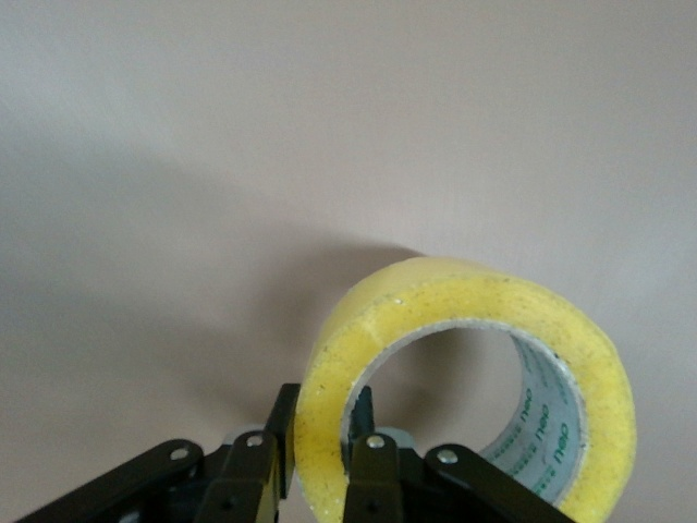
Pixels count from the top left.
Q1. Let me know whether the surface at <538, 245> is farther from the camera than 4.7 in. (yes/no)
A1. yes

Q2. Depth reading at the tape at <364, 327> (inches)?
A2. 4.8

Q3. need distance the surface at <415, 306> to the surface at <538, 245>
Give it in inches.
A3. 4.9

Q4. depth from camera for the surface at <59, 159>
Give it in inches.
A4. 7.0

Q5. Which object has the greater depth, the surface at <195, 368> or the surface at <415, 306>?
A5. surface at <195, 368>

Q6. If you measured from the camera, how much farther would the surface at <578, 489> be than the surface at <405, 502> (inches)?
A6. 0.9

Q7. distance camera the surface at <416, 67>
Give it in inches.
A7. 7.7

